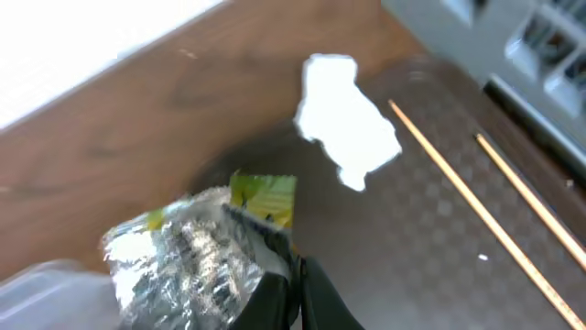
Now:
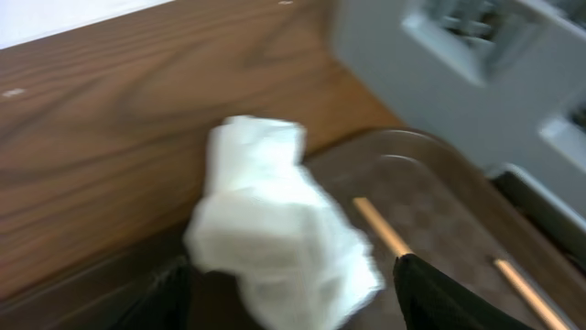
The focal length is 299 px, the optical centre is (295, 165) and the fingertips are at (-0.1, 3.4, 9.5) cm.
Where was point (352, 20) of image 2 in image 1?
out of view
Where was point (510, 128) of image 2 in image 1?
[490, 49]
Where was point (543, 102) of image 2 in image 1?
[507, 29]
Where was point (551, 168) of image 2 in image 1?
[513, 73]
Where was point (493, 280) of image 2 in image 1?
[474, 148]
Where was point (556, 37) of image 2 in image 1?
out of view
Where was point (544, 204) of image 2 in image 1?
[511, 99]
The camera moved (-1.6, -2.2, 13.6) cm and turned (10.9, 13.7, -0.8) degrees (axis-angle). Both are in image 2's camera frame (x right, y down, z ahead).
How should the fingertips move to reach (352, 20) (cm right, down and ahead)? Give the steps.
In image 1: out of view, so can't triangulate
Estimated depth ≈ 22.3 cm
Right of the camera = (x - centre x) * depth / focal length = (352 - 295) * 22.3 / 299 = 4.3 cm
Down from the camera = (y - centre y) * depth / focal length = (20 - 165) * 22.3 / 299 = -10.8 cm
From the fingertips = (right, down, depth) - fingertips = (4.3, -10.8, 22.3) - (-0.1, 3.4, 9.5) = (4.4, -14.2, 12.8) cm
Is that point where the fingertips would close? no
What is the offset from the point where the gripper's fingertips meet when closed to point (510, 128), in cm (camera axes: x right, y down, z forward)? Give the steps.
In image 1: (490, 49)
Lens distortion: small
Corrected for the turn = (490, 49) rotated by (-10.9, -13.7, 0.8) degrees = (395, 121)
Shift in x = 395 - 510 = -115 px
Pixels from centre = 395 - 295 = 100 px
Depth = (focal length * move right - pixels from centre * move ahead) / shift = (299 * (-1.6) - 100 * 13.6) / (-115) = (-478.4 - 1360) / (-115) = -1838.4 / (-115) = 16.0 cm
Right of the camera ≈ 11.7 cm
Down from the camera ≈ -2.0 cm
From the fingertips = (right, down, depth) - fingertips = (11.7, -2.0, 16.0) - (-0.1, 3.4, 9.5) = (11.8, -5.4, 6.5) cm
Is that point where the fingertips would close? no
